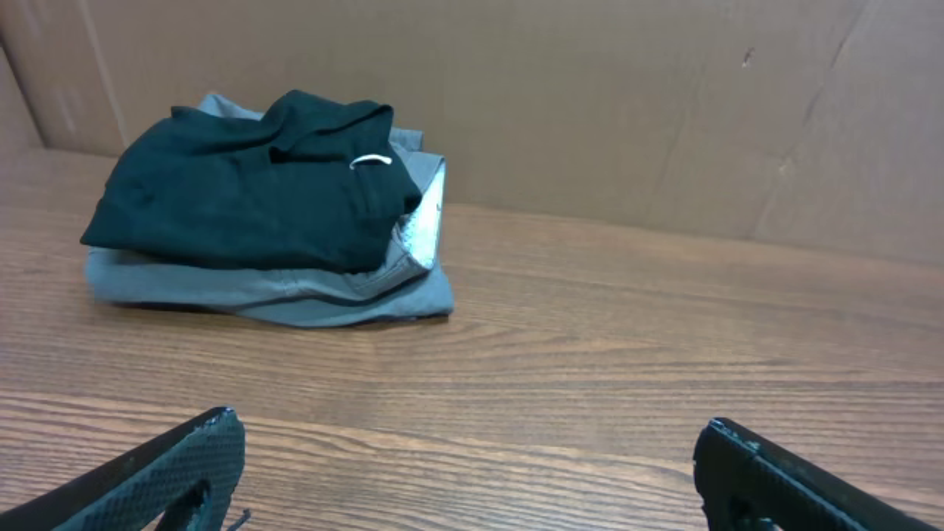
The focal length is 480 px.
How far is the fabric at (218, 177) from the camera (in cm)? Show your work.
Physical size: about 21.9 cm
Edges: (112, 174), (415, 185)
Size in the image = sqrt((415 - 112)^2 + (185 - 174)^2) = 303 px
Distance from the camera = focal length * physical size / size in the image = 480 * 21.9 / 303 = 34.7 cm
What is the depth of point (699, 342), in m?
0.422
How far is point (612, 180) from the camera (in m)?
0.595
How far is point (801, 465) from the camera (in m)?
0.072
